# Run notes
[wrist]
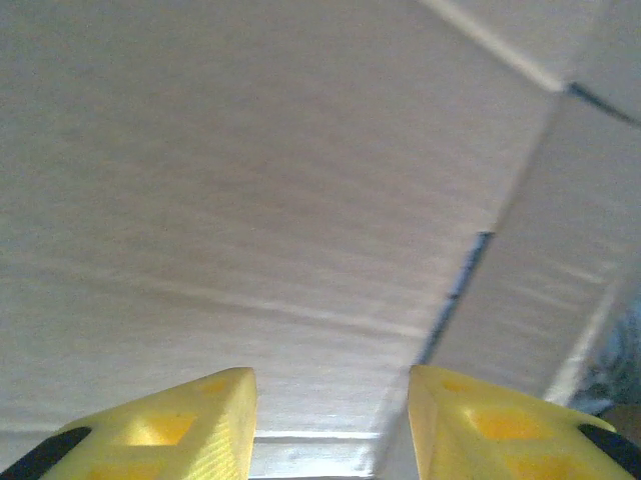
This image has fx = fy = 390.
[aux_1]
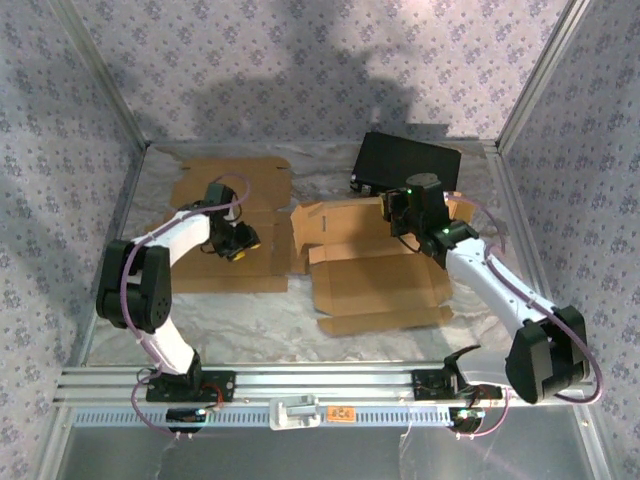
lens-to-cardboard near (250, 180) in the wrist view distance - 10.0 cm
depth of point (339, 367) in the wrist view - 13.3 cm
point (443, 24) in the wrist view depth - 10.4 cm
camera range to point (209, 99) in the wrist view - 9.0 cm
